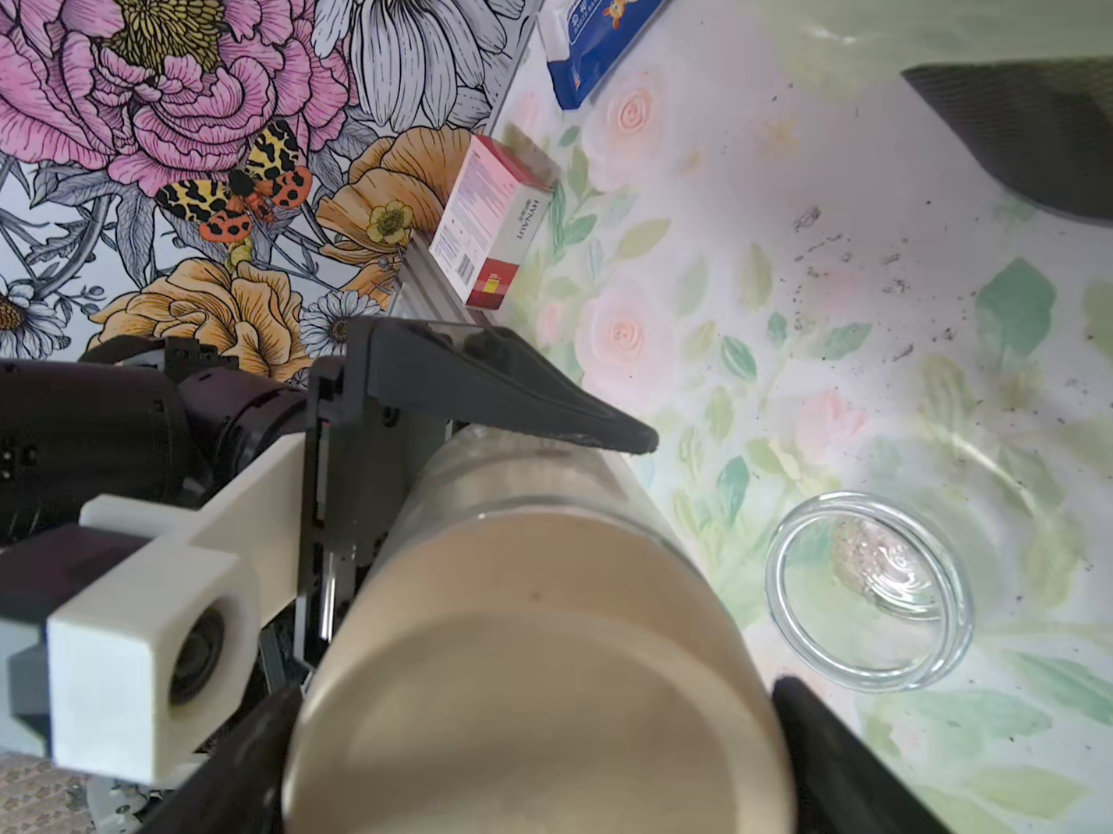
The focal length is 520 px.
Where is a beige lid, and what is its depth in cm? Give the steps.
Pixel: (537, 701)
Edges: (315, 680), (759, 680)
Size in the image = 759 - 315 = 444 px
True size ≈ 6.4 cm
Depth = focal length × true size / size in the image = 520 × 6.4 / 444 = 7.5 cm
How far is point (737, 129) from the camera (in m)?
0.375
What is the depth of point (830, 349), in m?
0.333
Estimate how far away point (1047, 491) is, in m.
0.261
